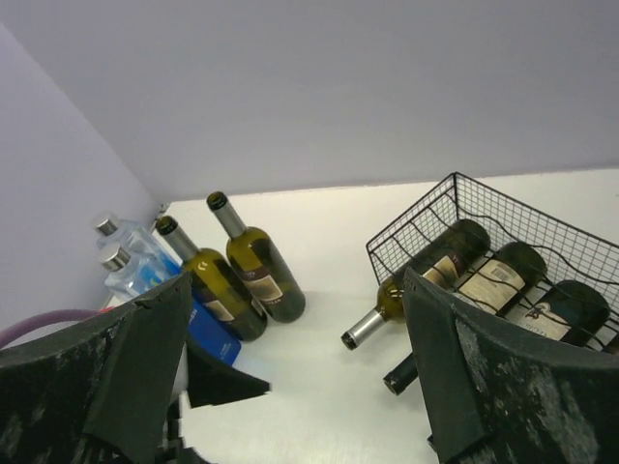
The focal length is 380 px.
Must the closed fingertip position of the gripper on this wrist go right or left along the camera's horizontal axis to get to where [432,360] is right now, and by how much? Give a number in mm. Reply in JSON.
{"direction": "right", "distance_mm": 42}

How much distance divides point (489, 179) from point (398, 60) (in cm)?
31.4

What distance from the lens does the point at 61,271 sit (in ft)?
2.774

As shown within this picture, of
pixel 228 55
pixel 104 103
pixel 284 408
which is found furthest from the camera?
pixel 104 103

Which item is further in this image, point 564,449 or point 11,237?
point 11,237

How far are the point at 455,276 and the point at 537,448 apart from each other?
1.832 ft

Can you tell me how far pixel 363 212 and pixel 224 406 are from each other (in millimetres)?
464

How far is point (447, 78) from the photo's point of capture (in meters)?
0.654

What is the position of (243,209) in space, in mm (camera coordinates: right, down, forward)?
(-174, -63, 961)

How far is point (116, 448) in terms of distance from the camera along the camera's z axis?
3.64 inches

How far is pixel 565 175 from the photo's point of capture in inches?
28.52

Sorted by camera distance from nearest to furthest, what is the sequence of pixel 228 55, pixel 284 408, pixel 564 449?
pixel 564 449 < pixel 284 408 < pixel 228 55

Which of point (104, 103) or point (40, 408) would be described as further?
point (104, 103)

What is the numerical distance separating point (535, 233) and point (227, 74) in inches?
25.37

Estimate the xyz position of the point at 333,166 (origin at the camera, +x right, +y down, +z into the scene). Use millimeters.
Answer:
(48, -153, 865)

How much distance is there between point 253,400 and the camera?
616 millimetres

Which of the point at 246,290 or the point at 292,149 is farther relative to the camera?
the point at 292,149

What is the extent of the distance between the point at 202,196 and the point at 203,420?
61.0 centimetres

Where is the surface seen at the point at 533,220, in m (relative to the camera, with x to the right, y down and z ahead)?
(0.396, -0.024, 0.673)

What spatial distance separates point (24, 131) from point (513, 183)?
1.009m

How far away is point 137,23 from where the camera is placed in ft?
2.307

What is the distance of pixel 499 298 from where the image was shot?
0.523m

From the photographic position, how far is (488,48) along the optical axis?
0.601 m

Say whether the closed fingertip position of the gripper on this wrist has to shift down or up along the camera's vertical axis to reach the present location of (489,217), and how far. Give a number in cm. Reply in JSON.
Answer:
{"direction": "up", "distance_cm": 5.0}

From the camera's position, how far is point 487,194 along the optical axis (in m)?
0.753

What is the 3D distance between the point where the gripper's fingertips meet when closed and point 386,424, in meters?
0.471

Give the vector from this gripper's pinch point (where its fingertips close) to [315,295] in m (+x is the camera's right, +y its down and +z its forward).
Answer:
(0.013, 0.095, 0.567)
